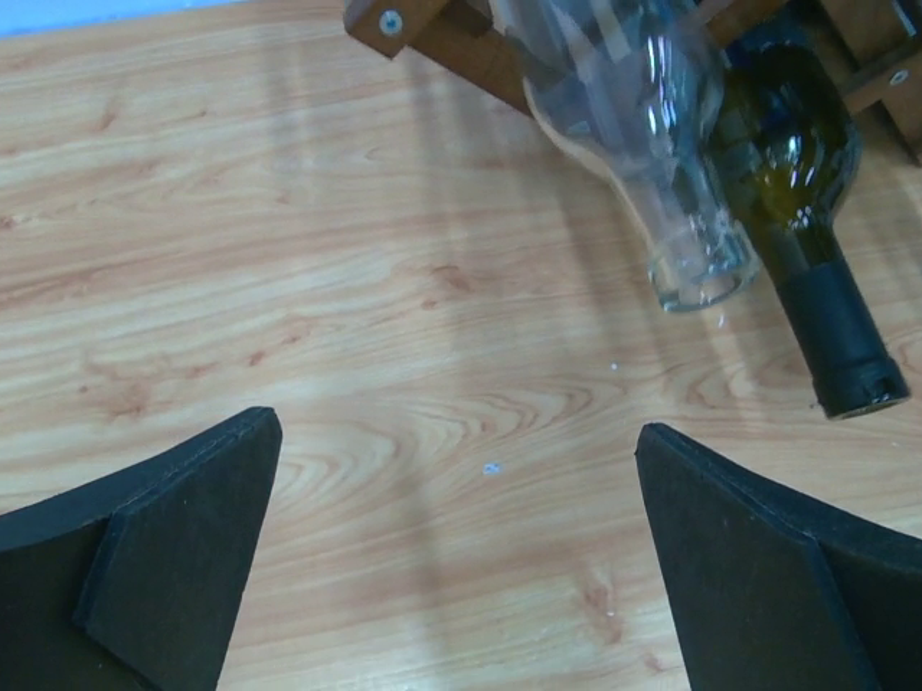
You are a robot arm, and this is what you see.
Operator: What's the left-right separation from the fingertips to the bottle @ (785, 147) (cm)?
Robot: Compared with the fingertips, the bottle @ (785, 147) sits off to the side by 12.9 cm right.
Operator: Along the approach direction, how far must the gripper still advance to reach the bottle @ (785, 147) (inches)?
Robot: The forward offset of the bottle @ (785, 147) from the gripper's fingertips along the gripper's pointing direction is 5.6 in.
